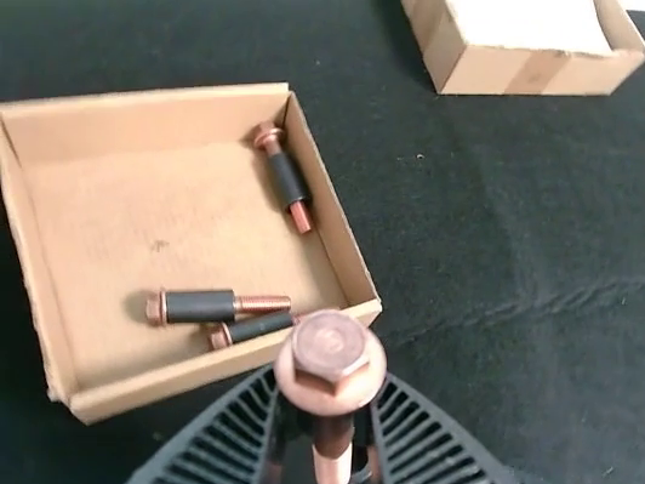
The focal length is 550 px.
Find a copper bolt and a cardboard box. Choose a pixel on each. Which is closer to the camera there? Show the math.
Copper bolt: at (330, 354), depth ~ 10.2 cm
Cardboard box: at (123, 206), depth ~ 32.0 cm
Depths: 10.2 < 32.0
Closer to the camera: copper bolt
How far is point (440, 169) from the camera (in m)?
0.409
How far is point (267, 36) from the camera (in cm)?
43.2
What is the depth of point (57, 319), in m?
0.273
